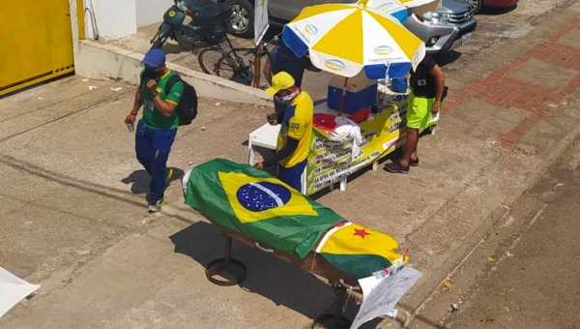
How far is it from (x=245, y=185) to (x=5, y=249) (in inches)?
97.3

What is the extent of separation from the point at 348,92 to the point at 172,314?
375 cm

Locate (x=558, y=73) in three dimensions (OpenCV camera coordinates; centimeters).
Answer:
(455, -155, 1327)

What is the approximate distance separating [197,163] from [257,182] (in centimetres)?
276

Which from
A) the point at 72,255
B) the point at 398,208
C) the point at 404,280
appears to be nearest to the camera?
the point at 404,280

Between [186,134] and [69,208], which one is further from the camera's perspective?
[186,134]

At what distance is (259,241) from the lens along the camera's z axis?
20.6 feet

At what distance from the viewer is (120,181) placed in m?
8.75

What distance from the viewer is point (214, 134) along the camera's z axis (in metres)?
10.1

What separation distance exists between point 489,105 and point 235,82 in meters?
3.78

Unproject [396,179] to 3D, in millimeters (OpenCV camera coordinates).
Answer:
(1263, 177, 9250)

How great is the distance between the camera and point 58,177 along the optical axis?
880cm

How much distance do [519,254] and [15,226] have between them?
5.11m

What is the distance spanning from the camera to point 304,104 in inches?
285

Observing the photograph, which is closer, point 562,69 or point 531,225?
point 531,225

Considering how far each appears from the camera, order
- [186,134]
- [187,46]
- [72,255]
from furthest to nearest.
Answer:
[187,46]
[186,134]
[72,255]

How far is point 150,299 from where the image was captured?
6684 millimetres

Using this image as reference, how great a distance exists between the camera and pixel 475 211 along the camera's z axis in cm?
873

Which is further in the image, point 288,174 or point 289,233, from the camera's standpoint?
point 288,174

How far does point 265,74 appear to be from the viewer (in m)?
10.3

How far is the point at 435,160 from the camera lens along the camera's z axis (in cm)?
984

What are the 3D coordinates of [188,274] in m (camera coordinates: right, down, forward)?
(-0.91, 0.99, 7.07)

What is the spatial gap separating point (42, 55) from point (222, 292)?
6333 millimetres
